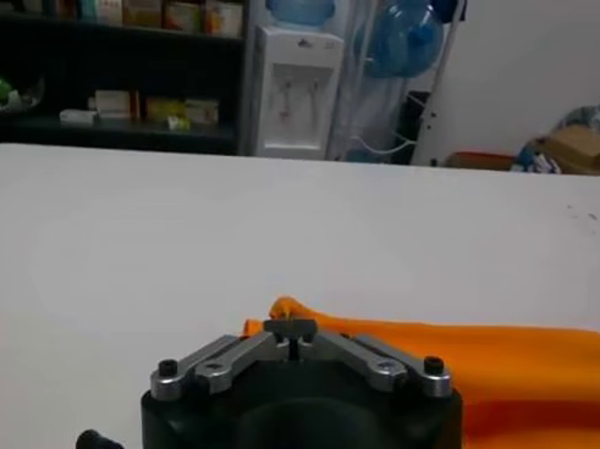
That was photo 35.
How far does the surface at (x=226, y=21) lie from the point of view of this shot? 1467 millimetres.
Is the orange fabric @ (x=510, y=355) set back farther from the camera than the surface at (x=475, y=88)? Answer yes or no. No.
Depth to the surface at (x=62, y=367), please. 257 millimetres.
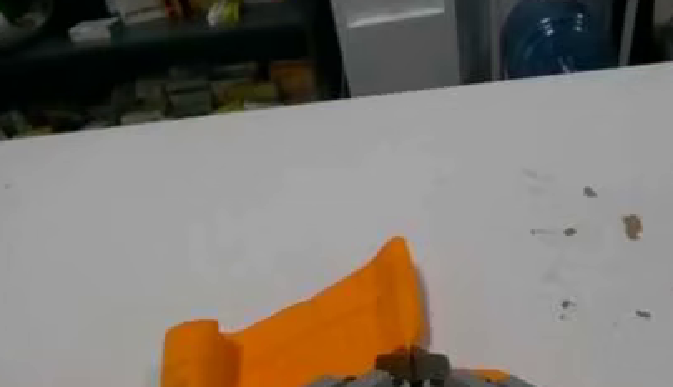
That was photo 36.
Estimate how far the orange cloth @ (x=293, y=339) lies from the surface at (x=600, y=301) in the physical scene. 134 millimetres.
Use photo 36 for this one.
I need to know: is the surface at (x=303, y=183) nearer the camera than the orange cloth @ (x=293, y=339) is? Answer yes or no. No.
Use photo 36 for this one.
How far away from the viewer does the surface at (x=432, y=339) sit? 226 millimetres.
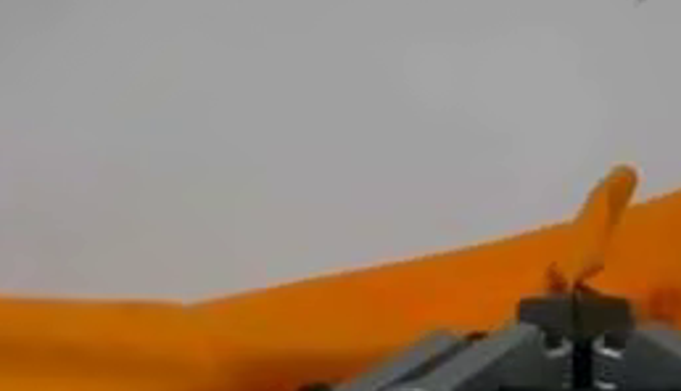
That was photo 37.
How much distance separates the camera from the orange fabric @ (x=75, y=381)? 324 millimetres.
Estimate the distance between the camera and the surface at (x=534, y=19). 440 millimetres.
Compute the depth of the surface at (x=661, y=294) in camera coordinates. 293 millimetres.
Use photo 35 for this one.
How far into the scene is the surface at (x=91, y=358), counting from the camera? 268 millimetres.
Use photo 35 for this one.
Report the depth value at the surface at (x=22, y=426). 220 millimetres.
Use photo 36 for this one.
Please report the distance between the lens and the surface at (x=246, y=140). 384 millimetres.
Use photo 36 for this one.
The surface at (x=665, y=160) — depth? 279 millimetres.
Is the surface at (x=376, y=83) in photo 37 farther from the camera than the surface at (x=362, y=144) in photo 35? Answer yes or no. No.
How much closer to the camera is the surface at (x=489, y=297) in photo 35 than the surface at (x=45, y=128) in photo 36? 1514 millimetres.
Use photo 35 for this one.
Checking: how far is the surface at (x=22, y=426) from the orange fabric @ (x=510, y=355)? 310 millimetres.
